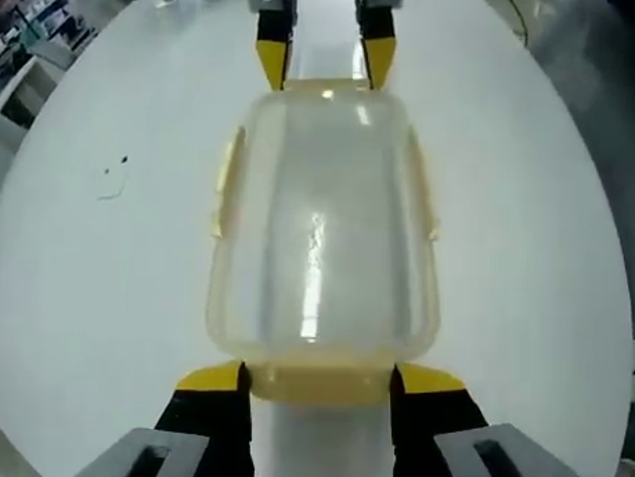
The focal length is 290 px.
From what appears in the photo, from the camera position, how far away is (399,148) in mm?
206

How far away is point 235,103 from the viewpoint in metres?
0.317

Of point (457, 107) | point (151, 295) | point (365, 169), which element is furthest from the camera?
point (457, 107)

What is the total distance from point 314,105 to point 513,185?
0.647ft

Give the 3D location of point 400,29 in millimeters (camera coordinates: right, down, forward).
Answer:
(122, -303, 336)

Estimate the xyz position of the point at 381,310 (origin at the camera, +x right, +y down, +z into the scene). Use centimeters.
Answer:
(3.8, 4.3, 16.8)

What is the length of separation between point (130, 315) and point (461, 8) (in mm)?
664

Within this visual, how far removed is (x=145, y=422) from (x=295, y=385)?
0.206 metres

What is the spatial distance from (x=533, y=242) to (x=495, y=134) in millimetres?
121

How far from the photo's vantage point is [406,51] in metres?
0.315

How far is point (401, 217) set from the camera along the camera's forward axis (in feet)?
0.617

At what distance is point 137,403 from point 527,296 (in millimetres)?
359

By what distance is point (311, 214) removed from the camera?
0.627 feet

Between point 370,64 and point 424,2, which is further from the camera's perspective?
point 424,2

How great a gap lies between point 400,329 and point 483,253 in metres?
0.108

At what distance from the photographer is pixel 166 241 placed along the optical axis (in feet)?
0.856

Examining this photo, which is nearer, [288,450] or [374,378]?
[374,378]

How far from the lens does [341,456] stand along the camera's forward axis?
17.5cm

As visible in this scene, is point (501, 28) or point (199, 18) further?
point (199, 18)

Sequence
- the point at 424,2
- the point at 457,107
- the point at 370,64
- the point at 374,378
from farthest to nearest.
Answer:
the point at 424,2 → the point at 457,107 → the point at 370,64 → the point at 374,378

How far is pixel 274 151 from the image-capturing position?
206 millimetres

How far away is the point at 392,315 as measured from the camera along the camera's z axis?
16.7 centimetres

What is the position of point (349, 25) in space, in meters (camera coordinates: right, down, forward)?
(0.048, -0.319, 0.354)
